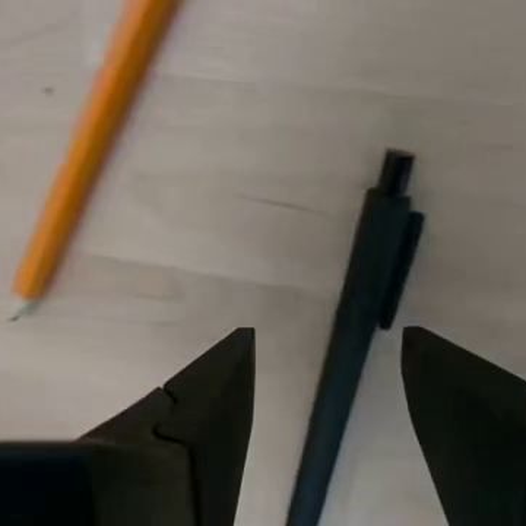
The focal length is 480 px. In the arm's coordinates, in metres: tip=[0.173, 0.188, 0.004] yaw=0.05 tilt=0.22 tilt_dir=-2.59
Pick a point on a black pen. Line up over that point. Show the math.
Black pen: at (355, 322)
Where the gripper would land: (332, 318)
Error right in the image: about 0.006 m
Error up in the image: about 0.001 m
Image right, in the arm's axes = (cos(yaw), sin(yaw)) = (cos(0.05), sin(0.05)) = (0.999, 0.050)
Image up, in the arm's axes = (-sin(yaw), cos(yaw)) = (-0.050, 0.999)
Move = error right * image right + error up * image up = 0.006 * (0.999, 0.050) + 0.001 * (-0.050, 0.999) = (0.006, 0.001) m
Goal = tip + move = (0.173, 0.188) + (0.006, 0.001) = (0.179, 0.189) m
Distance to move = sqrt(0.006^2 + 0.001^2) = 0.006 m
Already lined up (within 0.02 m)? 0.006 < 0.02, so yes
